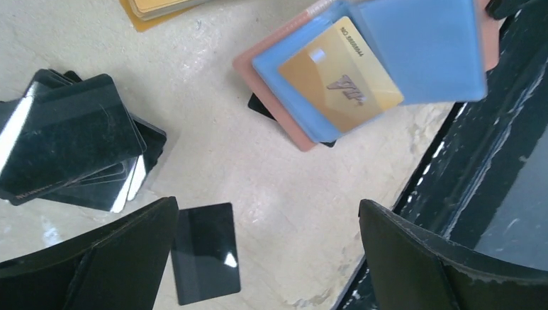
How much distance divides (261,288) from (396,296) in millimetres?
201

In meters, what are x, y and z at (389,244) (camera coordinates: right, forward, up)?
(0.041, 0.105, -0.031)

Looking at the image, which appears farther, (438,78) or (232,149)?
(232,149)

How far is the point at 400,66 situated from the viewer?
19.0 centimetres

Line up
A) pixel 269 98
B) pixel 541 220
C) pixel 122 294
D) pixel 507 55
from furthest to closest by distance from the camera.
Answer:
pixel 541 220 > pixel 507 55 > pixel 269 98 > pixel 122 294

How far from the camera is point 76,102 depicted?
0.189m

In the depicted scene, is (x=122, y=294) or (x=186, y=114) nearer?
(x=122, y=294)

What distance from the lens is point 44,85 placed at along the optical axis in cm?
19.3

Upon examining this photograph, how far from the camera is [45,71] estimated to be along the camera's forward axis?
19.4 centimetres

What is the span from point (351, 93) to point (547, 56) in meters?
0.266

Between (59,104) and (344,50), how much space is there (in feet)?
0.577

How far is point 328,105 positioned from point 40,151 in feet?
0.606

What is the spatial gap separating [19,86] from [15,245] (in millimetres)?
112

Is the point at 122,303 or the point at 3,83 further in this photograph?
the point at 3,83

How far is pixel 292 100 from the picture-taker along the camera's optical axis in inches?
8.33

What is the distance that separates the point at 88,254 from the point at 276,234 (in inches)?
7.97

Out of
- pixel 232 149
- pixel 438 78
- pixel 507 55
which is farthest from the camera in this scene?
pixel 507 55

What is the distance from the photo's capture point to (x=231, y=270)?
26.6cm

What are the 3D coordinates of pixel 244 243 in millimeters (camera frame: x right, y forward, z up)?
(-26, 265, -77)

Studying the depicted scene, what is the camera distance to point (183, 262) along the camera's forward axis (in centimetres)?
25.4

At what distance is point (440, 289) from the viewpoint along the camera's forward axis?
0.234 feet

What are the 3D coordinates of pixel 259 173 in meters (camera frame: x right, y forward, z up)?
(-0.012, 0.257, -0.015)

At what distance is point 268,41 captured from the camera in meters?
0.190
